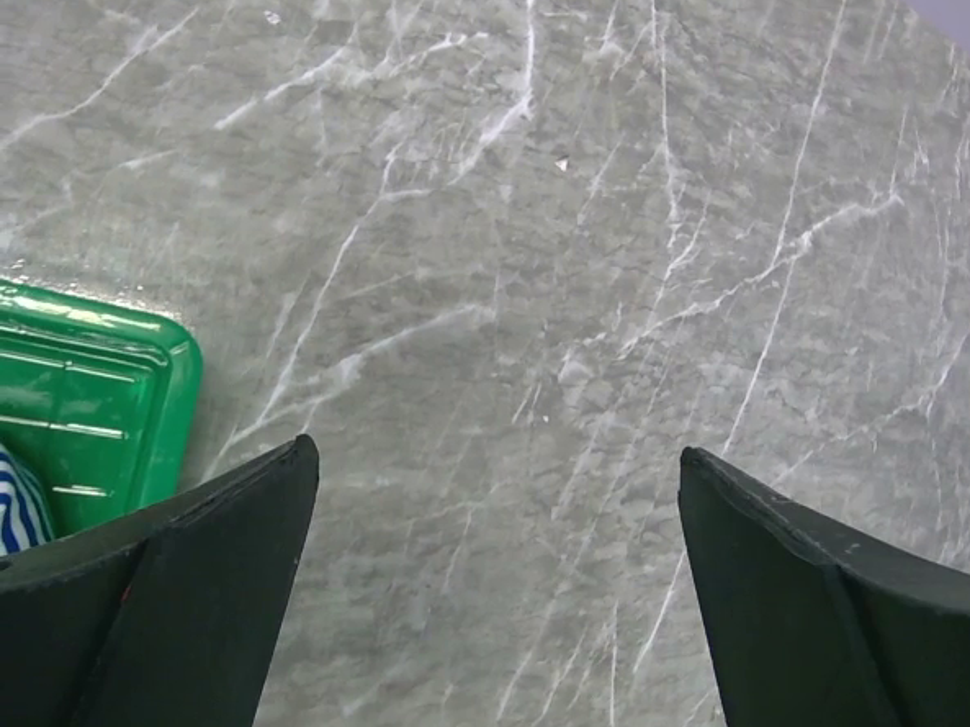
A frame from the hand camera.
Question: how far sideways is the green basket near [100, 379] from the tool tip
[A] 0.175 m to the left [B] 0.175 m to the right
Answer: [A]

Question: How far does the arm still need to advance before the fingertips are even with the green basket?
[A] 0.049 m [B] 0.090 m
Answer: [B]

